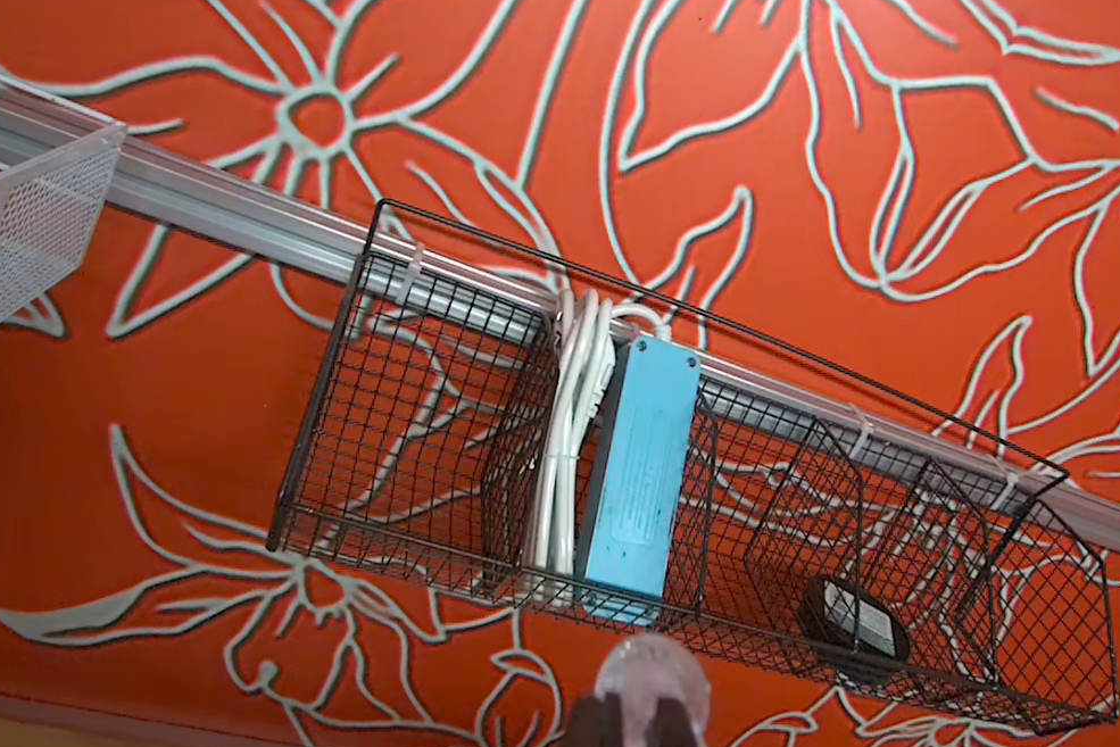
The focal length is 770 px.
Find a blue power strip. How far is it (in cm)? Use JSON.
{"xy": [653, 395], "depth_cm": 47.6}
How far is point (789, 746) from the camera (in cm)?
72.2
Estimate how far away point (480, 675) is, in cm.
61.5
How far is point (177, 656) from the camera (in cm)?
55.7
